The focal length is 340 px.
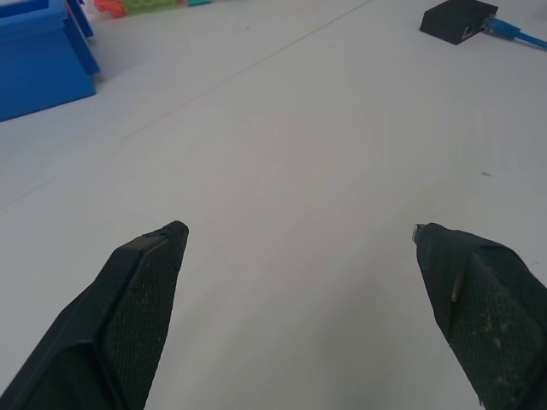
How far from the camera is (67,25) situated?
302 millimetres

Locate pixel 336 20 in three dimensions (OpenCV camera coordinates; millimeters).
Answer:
(78, -231, 414)

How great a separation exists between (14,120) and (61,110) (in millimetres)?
49

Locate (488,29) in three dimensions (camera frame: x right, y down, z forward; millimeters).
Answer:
(228, -188, 352)

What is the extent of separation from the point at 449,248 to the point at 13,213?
0.973 ft

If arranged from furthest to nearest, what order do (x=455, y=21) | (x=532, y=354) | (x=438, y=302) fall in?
1. (x=455, y=21)
2. (x=438, y=302)
3. (x=532, y=354)

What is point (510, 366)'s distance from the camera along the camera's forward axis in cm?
6.1

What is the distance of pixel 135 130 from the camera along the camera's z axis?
31.1 centimetres

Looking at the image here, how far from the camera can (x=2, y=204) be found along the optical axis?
262 millimetres

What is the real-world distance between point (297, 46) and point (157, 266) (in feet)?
1.191

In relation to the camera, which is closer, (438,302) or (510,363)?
(510,363)

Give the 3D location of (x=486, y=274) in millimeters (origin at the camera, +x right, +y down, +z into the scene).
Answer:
(43, 14, 67)

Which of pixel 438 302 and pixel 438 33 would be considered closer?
pixel 438 302

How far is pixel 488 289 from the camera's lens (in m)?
0.066

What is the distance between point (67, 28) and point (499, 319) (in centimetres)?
38.0

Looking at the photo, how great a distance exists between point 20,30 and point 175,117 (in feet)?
0.489

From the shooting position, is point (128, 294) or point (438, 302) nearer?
point (128, 294)

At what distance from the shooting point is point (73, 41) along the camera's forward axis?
0.312m

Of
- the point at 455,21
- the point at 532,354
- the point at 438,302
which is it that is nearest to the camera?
the point at 532,354

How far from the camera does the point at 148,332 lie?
0.236 ft

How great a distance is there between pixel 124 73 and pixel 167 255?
36.7cm

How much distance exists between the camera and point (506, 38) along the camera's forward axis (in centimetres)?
34.8

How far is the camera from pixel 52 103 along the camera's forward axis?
34.7 centimetres
